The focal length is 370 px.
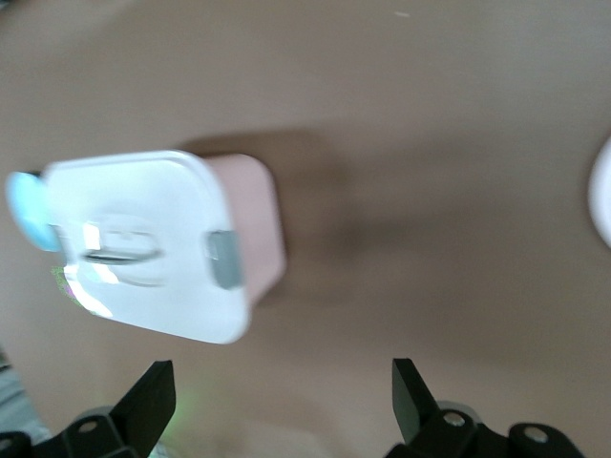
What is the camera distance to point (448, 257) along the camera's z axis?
0.437 metres

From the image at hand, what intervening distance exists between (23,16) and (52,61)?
8.9 cm

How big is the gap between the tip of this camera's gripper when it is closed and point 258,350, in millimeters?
513

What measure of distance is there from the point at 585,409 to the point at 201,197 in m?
0.491

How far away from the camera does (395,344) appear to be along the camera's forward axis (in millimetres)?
511

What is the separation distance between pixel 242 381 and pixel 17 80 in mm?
729

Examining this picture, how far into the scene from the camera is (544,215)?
37.6 centimetres

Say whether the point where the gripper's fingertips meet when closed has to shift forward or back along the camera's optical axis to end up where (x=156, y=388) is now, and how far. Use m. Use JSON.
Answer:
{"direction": "back", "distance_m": 0.033}

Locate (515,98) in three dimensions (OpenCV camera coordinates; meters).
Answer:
(0.201, -0.128, 0.355)

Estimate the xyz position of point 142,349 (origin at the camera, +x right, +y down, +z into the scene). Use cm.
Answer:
(-37.5, 27.1, 83.5)

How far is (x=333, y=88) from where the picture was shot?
43.5cm

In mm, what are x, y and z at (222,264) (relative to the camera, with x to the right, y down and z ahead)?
(-90, 36, 390)

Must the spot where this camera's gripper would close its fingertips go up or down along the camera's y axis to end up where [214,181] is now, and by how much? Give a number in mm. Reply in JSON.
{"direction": "up", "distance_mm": 109}

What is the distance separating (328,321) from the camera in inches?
21.76

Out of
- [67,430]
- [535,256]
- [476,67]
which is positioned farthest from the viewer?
[535,256]

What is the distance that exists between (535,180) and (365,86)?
20.5 centimetres

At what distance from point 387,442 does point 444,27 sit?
57.7 cm

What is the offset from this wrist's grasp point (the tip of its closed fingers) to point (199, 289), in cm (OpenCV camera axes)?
(-11.6, 0.9, 26.6)

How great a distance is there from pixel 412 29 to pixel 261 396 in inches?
25.02

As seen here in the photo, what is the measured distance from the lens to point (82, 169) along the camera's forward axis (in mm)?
456

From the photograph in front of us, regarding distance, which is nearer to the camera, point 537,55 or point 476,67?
point 537,55

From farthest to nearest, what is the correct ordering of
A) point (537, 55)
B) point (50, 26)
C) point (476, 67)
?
point (50, 26) → point (476, 67) → point (537, 55)

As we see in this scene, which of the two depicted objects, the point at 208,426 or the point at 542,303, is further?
the point at 208,426

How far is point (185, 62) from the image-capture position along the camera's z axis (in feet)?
1.696

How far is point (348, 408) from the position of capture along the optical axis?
0.593 meters

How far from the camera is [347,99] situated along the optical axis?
0.432 meters

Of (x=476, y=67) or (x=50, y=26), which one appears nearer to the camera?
(x=476, y=67)
